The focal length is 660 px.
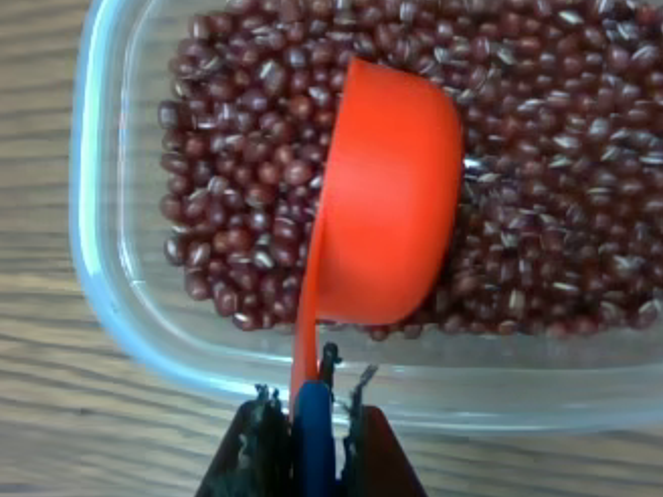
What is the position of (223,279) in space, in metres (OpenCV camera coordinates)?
(-0.029, 0.008, 0.177)

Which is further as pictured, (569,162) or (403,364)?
(403,364)

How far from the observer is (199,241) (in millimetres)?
177

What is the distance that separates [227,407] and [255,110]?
0.334ft

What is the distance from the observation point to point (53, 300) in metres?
0.235

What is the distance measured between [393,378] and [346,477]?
0.453 ft

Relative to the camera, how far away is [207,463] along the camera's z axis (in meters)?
0.223

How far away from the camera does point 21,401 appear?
0.777ft

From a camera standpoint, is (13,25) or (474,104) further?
(13,25)

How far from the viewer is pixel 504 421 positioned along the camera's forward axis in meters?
0.203

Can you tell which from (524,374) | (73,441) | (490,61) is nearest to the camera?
(490,61)

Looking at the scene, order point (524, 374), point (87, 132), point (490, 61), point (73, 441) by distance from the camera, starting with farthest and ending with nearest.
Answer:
point (73, 441), point (524, 374), point (490, 61), point (87, 132)

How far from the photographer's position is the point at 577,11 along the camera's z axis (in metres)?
0.164

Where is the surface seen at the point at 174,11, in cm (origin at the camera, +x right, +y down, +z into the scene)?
(-3.9, -6.0, 16.1)

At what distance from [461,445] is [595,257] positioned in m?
0.075

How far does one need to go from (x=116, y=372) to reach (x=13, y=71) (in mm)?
118

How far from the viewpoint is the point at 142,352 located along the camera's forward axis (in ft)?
0.484

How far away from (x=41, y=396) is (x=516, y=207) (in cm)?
17.5

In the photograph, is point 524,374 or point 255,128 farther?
point 524,374

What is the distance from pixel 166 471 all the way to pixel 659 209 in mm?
173

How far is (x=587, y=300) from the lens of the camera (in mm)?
164

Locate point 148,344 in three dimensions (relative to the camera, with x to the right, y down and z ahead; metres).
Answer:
(-0.040, 0.021, 0.148)

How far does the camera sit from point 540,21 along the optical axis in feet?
0.548
